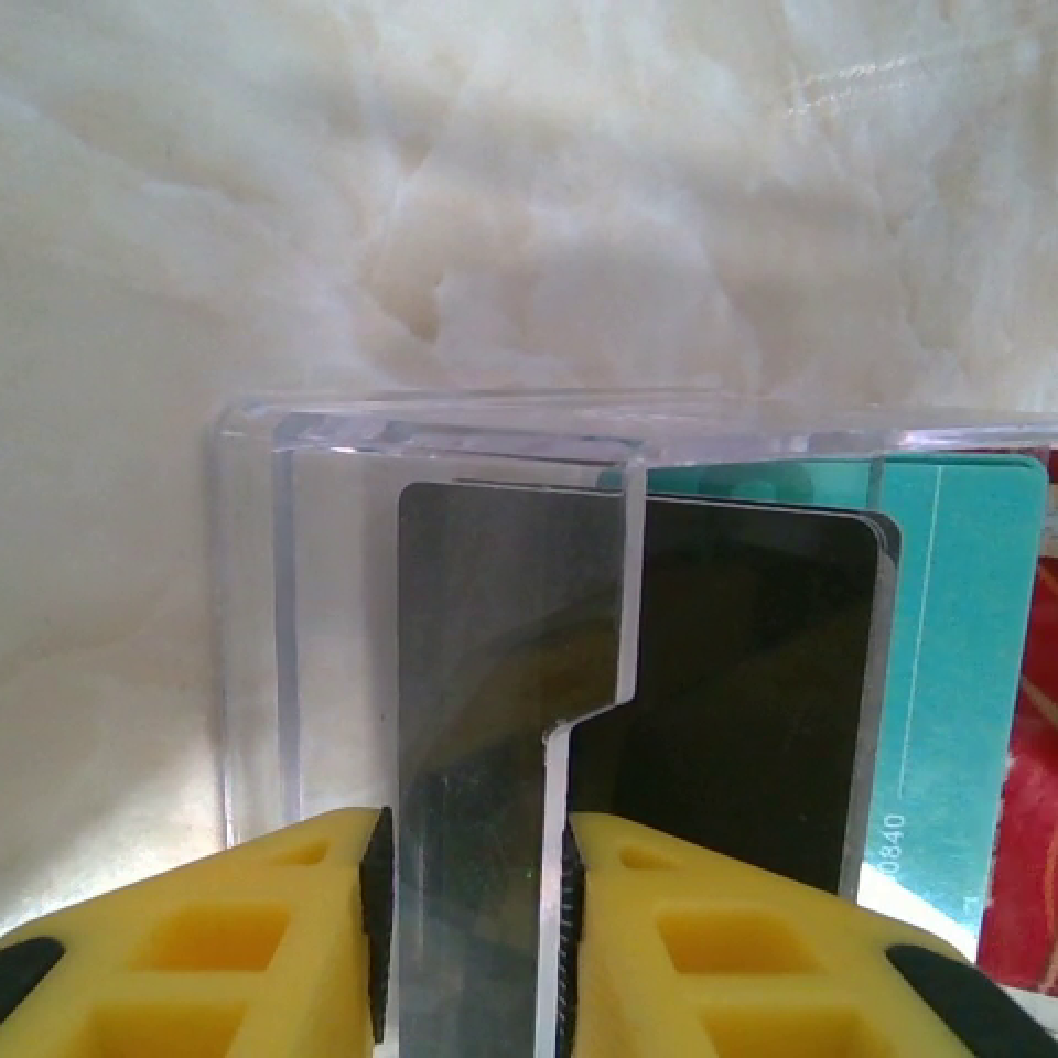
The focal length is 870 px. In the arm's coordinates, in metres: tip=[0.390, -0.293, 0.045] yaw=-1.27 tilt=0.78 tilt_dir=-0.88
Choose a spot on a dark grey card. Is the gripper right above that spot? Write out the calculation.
Dark grey card: pixel (746, 728)
Going straight down, the gripper lands at: (473, 852)
Error right in the picture ≈ 0.023 m
Error up in the picture ≈ 0.014 m
Picture right, in the arm's axes = (cos(yaw), sin(yaw)) = (cos(-1.27), sin(-1.27)) = (0.296, -0.955)
Picture up, in the arm's axes = (-sin(yaw), cos(yaw)) = (0.955, 0.296)
Move = error right * picture right + error up * picture up = 0.023 * (0.296, -0.955) + 0.014 * (0.955, 0.296) = (0.020, -0.018) m
New position = tip + move = (0.390, -0.293) + (0.020, -0.018) = (0.410, -0.311) m
Distance to move = sqrt(0.020^2 + (-0.018)^2) = 0.027 m
Lined up (within 0.02 m)? 0.027 >= 0.02, so no
